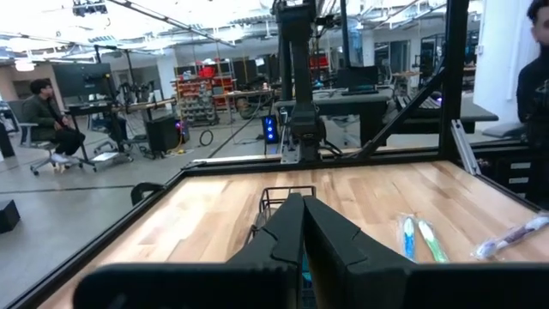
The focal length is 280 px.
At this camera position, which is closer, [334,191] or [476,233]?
[476,233]

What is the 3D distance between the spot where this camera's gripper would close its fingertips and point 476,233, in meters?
0.458

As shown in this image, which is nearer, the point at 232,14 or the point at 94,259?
the point at 94,259

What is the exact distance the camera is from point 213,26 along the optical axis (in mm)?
4268

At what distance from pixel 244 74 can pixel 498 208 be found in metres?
4.165

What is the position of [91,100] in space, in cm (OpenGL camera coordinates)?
(-219.5, 65.9, -325.0)

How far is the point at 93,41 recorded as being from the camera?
4.157m

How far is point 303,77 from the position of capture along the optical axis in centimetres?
69.9

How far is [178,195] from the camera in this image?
0.721 metres

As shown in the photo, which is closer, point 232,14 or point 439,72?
point 439,72

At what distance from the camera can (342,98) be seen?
1.026 m

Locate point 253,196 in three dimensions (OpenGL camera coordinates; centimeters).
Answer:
(-5.7, -9.4, -66.7)

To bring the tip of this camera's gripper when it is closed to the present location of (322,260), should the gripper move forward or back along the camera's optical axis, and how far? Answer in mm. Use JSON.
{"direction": "back", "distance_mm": 35}

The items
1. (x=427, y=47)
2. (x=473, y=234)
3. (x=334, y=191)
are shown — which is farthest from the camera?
(x=427, y=47)

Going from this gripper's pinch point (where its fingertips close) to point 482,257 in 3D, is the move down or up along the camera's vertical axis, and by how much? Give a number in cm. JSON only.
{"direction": "down", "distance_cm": 12.1}

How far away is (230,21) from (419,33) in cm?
274.1

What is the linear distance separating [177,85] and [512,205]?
450.2 cm

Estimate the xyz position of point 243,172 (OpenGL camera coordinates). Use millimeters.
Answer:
(-103, -46, -840)

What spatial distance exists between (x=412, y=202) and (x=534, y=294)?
574 mm

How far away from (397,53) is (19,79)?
5.587 m

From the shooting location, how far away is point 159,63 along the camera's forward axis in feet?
14.646

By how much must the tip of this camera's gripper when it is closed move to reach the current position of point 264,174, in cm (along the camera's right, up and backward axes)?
(-4.7, -3.3, -70.1)

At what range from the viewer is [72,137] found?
11.167 feet

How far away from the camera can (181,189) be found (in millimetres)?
761

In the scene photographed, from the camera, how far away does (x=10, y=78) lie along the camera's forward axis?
4.069 m

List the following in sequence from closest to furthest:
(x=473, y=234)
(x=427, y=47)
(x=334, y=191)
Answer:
(x=473, y=234), (x=334, y=191), (x=427, y=47)

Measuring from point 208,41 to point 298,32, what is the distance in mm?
4169
